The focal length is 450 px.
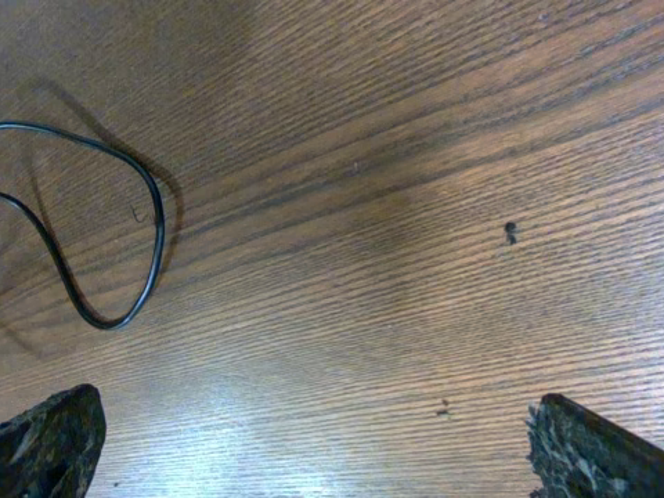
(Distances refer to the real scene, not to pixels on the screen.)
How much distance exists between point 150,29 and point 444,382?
181mm

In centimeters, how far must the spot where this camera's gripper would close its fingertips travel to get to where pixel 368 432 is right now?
9.6

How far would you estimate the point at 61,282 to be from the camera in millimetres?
235

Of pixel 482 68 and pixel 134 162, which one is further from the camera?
pixel 134 162

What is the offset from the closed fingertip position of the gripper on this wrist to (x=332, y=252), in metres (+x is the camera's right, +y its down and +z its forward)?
(0.002, -0.033, 0.075)

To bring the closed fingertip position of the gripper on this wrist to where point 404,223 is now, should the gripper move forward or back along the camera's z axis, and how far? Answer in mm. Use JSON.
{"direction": "forward", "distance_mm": 62}

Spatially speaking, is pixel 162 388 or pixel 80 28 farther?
pixel 162 388

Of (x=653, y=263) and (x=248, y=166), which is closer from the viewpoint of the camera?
(x=653, y=263)

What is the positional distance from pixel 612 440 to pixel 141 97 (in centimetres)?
19.7

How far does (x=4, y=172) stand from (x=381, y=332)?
21.7 cm

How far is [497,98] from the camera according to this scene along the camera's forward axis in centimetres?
13.8

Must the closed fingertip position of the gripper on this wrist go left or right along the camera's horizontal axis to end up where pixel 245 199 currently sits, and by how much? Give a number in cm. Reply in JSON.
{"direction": "left", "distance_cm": 3.3}

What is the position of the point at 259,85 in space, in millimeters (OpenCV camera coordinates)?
(-27, -61, 167)

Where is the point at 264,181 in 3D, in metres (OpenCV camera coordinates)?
(-0.026, -0.026, 0.175)

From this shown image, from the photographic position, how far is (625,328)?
0.138m

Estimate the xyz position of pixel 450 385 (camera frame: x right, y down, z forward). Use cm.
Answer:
(4.3, 4.9, 16.3)

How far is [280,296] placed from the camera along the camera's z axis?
0.183m

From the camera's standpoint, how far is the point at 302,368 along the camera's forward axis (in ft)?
0.612

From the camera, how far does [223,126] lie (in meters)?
0.177

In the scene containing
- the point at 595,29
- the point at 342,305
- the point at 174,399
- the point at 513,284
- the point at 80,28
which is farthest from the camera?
the point at 174,399

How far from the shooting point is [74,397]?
0.084m

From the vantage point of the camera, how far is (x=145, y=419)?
0.760ft

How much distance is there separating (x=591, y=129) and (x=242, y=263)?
132mm

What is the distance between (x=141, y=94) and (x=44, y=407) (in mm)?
149

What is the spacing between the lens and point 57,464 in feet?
0.256

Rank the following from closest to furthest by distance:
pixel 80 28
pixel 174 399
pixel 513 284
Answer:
pixel 513 284
pixel 80 28
pixel 174 399

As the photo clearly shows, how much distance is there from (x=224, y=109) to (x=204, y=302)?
0.084m
